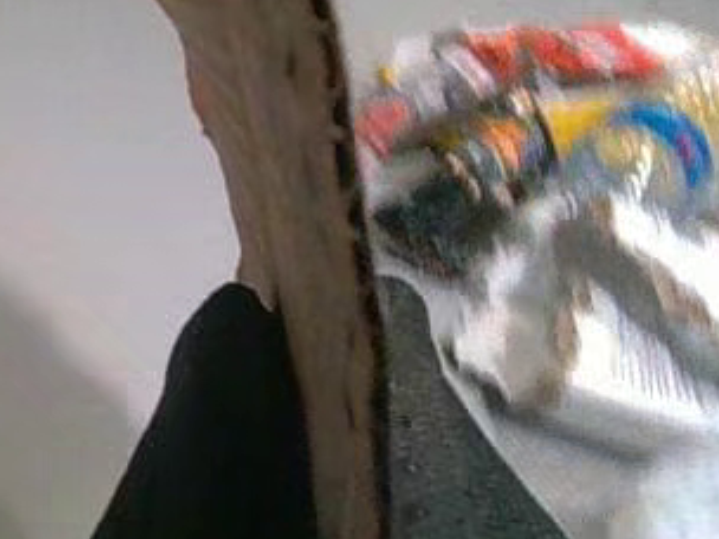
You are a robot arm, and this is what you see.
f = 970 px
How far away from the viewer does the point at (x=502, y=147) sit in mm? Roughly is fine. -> 398
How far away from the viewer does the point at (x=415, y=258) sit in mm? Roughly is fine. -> 374
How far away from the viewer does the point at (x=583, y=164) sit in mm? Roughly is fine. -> 400
